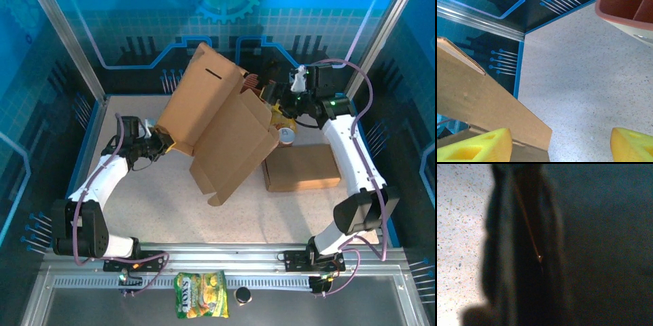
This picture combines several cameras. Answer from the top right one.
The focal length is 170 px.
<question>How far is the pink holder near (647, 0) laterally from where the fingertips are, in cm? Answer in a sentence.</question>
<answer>The left/right gap between the gripper fingers and the pink holder near (647, 0) measures 11.6 centimeters right.</answer>
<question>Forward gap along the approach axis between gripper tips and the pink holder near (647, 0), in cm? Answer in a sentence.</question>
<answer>Projected onto the approach axis, the distance from the fingertips to the pink holder near (647, 0) comes to 17.2 centimeters.</answer>
